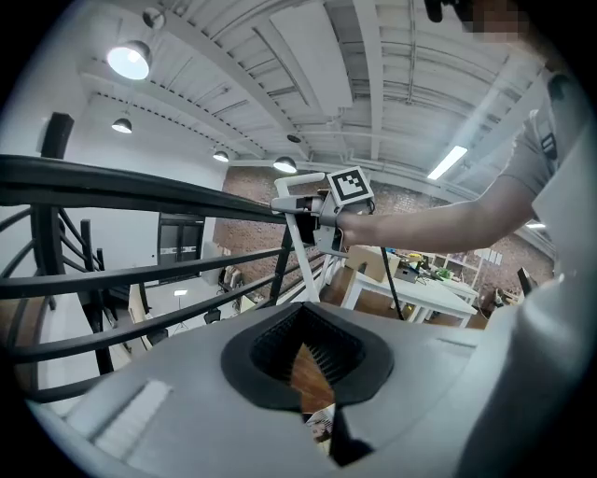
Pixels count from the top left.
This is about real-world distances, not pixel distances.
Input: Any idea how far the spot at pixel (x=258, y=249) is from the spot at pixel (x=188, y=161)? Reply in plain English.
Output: The distance separating the spot at pixel (x=258, y=249) and the spot at pixel (x=188, y=161) is roughly 409.4 centimetres.
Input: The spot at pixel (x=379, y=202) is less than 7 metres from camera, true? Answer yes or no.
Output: yes
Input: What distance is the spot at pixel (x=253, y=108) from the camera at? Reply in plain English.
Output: The spot at pixel (x=253, y=108) is at a depth of 242.2 centimetres.
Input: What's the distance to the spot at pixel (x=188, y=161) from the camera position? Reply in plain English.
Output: The camera is separated from the spot at pixel (x=188, y=161) by 391.7 centimetres.
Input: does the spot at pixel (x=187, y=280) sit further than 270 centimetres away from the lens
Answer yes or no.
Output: yes
